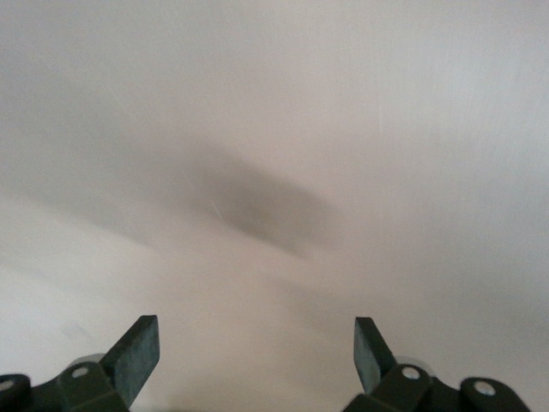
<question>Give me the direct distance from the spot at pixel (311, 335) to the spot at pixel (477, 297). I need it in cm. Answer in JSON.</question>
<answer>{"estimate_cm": 11.7}</answer>
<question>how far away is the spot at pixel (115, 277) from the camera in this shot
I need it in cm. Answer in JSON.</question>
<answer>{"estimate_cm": 24.5}</answer>
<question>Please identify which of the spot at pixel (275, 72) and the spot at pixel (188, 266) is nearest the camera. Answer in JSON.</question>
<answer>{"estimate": "spot at pixel (275, 72)"}</answer>
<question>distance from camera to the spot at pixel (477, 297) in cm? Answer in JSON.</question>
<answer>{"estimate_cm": 22.0}</answer>
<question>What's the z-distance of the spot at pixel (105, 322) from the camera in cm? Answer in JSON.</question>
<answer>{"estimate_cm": 26.6}</answer>
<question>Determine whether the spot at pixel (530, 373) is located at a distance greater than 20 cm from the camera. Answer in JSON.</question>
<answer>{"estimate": true}</answer>
